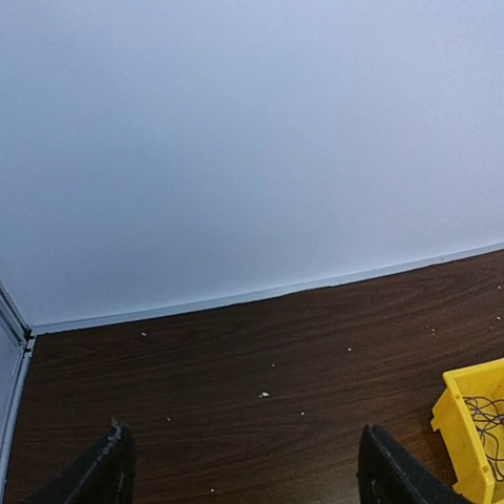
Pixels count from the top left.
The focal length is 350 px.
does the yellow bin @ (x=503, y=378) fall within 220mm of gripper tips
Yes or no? no
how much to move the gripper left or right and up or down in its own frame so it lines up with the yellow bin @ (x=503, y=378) 328mm right, then 192mm down
